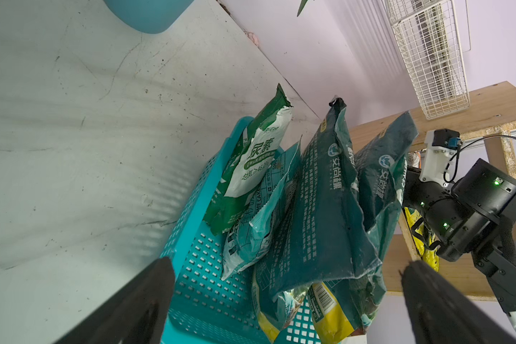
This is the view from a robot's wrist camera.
What's the along-axis gap between the gripper tips and the green fertilizer bag at pixel (251, 158)? Answer in a sentence.
Answer:
Looking down the gripper's axis, the fingertips are behind the green fertilizer bag at pixel (251, 158) by 18.7 cm.
I'm aiming for the green fertilizer bag at pixel (251, 158): left or right from here? Answer in a sentence.
Answer:
Relative to the end effector, the green fertilizer bag at pixel (251, 158) falls on the left.
